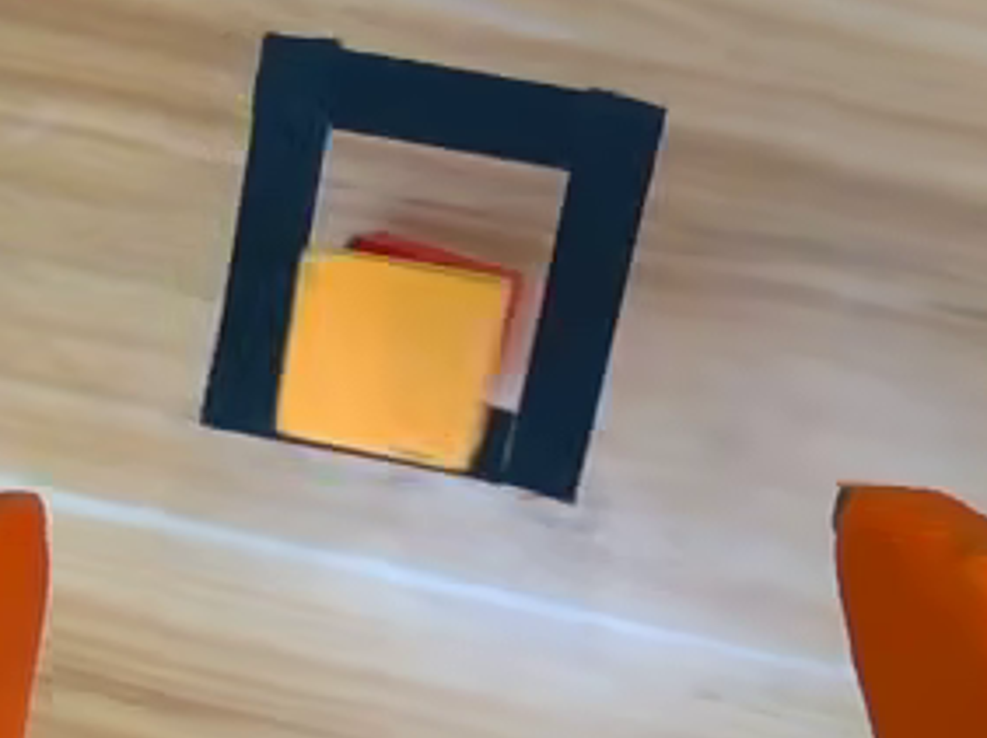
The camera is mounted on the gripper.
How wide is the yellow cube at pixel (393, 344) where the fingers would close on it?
41 millimetres.

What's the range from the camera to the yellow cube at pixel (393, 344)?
276 millimetres.

